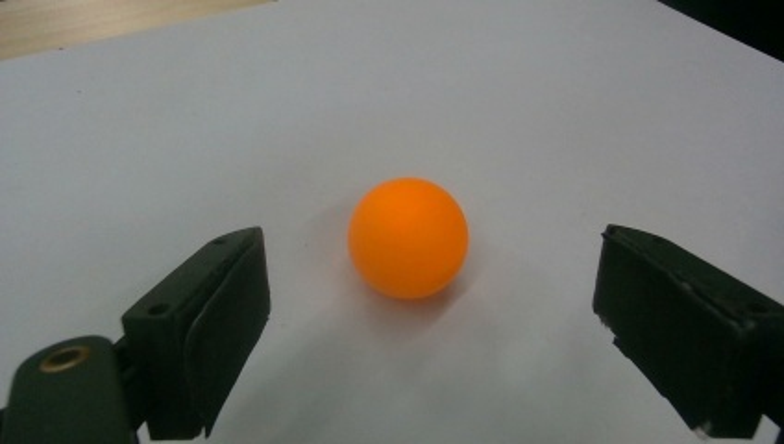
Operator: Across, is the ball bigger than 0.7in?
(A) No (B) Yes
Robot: B
